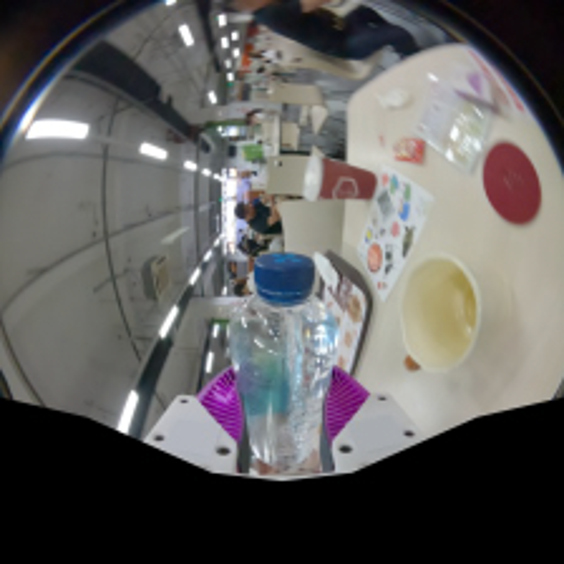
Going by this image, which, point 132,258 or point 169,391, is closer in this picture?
point 132,258

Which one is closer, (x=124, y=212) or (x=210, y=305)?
(x=124, y=212)

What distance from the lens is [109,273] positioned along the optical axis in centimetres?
286.8

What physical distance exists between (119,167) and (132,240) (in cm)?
153.9

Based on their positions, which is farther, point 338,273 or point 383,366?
point 338,273

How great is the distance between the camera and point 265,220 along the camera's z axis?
8.769ft

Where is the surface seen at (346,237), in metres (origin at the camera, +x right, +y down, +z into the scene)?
(0.157, -0.107, 0.529)

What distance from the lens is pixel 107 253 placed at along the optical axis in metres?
2.764

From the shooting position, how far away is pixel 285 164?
1.530m

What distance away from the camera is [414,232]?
27.9 centimetres

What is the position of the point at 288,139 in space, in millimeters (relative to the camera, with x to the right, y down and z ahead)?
(65, -1872, 2489)

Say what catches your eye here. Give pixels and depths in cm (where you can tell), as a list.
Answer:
- white table [434, 190]: 22.3 cm
- pale cup [441, 313]: 17.7 cm
- clear water bottle [280, 368]

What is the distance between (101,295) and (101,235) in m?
0.987

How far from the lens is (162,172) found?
4511 millimetres

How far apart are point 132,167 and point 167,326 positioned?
3418 millimetres

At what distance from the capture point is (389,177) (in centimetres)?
32.4

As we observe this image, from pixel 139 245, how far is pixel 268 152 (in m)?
3.492

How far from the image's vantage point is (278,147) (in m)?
1.770
